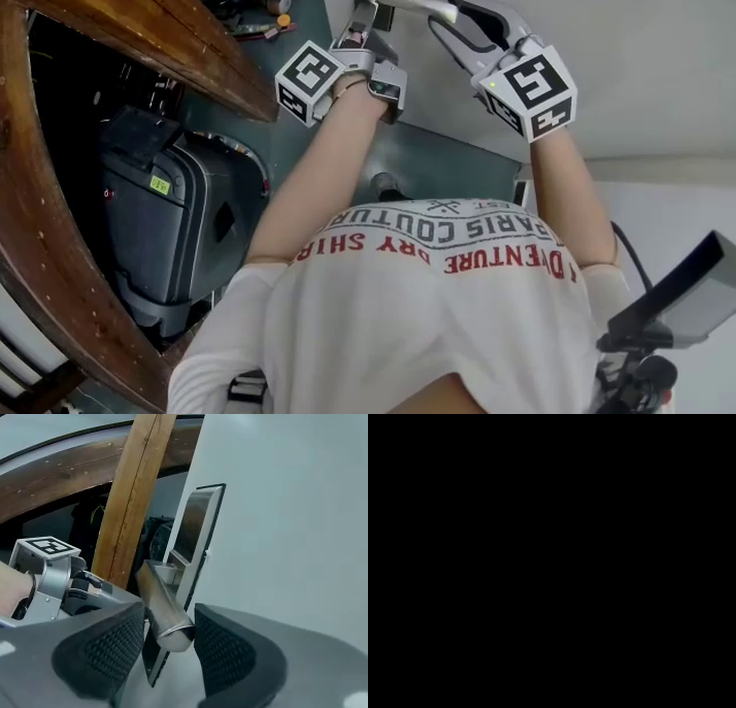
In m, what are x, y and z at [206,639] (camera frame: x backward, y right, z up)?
(-0.096, 0.014, -0.049)

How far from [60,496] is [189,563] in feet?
2.305

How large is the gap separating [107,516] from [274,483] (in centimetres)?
53.7

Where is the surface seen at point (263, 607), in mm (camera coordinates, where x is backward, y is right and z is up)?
(-125, 66, -40)

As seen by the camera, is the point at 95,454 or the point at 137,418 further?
the point at 95,454

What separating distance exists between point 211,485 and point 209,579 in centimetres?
13.0

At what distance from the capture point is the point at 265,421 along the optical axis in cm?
12.5

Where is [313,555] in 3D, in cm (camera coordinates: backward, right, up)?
(-9.3, 9.1, 0.0)

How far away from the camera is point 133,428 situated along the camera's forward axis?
42.6 centimetres

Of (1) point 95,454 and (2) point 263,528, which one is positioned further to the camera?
(1) point 95,454

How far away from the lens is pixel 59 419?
110.3 centimetres

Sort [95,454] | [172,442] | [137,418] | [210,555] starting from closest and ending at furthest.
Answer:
[210,555], [137,418], [95,454], [172,442]

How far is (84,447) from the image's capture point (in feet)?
1.614

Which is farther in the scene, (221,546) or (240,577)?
(221,546)

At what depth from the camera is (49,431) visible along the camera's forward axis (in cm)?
110.3

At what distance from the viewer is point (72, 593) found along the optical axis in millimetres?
157

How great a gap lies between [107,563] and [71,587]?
1.463 feet

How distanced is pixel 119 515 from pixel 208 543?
454 mm

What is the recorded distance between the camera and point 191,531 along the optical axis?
0.203 m

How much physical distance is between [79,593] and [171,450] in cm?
78.5

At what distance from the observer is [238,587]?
0.150 meters

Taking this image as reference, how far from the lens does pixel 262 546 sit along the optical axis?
0.433ft

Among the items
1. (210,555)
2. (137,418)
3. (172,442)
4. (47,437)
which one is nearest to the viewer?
(210,555)
